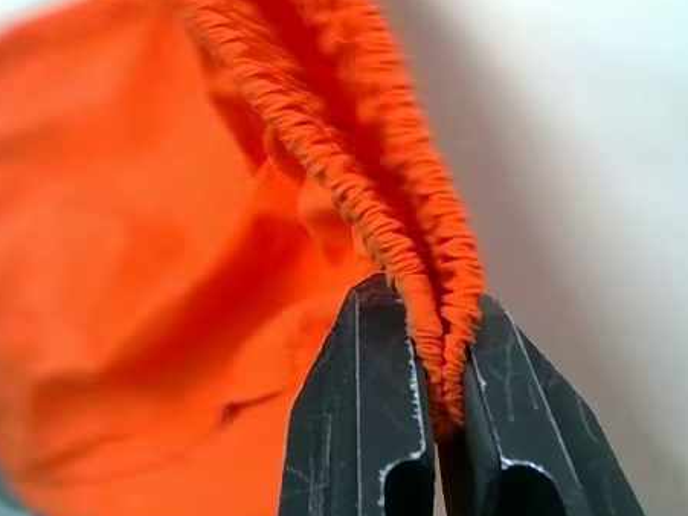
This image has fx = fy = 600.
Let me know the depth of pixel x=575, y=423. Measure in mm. 64
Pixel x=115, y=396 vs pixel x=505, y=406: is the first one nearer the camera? Nope.
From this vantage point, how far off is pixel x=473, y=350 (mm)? 69
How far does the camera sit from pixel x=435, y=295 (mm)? 75
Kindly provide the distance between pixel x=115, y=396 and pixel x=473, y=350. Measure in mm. 138
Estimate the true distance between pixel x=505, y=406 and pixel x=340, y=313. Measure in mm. 23
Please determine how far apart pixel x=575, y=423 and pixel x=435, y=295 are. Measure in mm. 22
